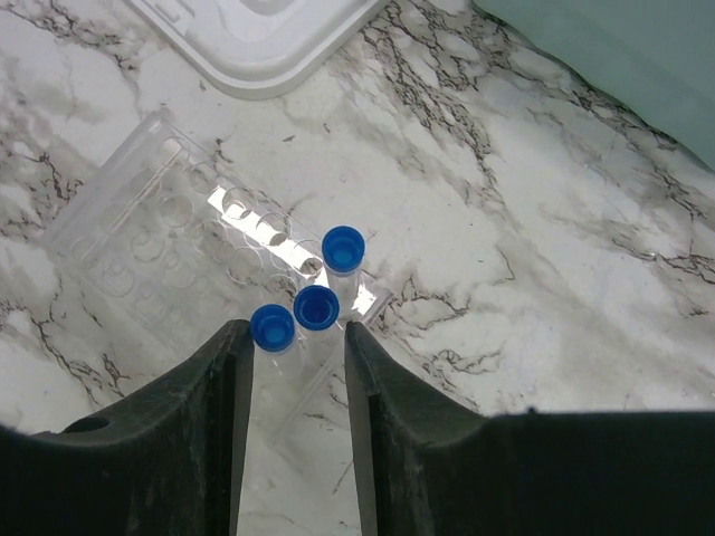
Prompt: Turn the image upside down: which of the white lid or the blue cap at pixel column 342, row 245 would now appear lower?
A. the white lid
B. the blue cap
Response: A

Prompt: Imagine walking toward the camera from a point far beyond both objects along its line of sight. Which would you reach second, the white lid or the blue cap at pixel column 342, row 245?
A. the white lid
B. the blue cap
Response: B

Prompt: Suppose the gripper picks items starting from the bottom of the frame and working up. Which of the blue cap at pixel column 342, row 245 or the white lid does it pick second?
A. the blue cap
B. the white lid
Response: B

